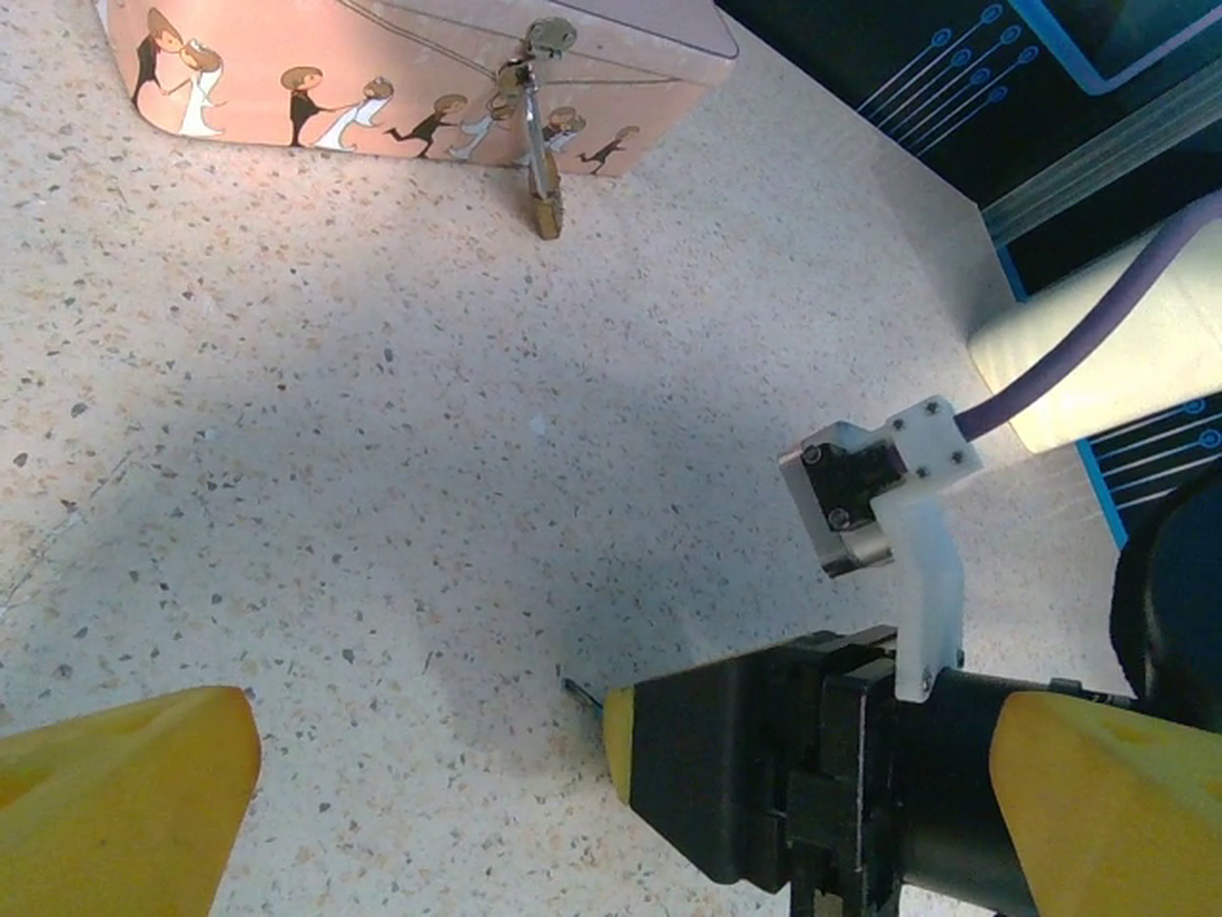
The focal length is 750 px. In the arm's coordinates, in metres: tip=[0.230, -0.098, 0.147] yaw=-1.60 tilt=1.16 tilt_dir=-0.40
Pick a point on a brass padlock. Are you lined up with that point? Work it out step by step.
Brass padlock: pixel (545, 191)
Where the gripper would land if lowered straight down: (274, 813)
Gap right in the image: about 0.047 m
Gap up in the image: about 0.242 m
Image right, in the arm's axes = (cos(yaw), sin(yaw)) = (cos(-1.60), sin(-1.60)) = (-0.029, -1.000)
Image up, in the arm's axes = (-sin(yaw), cos(yaw)) = (1.000, -0.029)
Move = gap right * image right + gap up * image up = 0.047 * (-0.029, -1.000) + 0.242 * (1.000, -0.029) = (0.241, -0.054) m
New position = tip + move = (0.230, -0.098) + (0.241, -0.054) = (0.471, -0.152) m
Length of the move = sqrt(0.241^2 + (-0.054)^2) = 0.247 m
Lined up (within 0.02 m)? 0.247 >= 0.02, so no
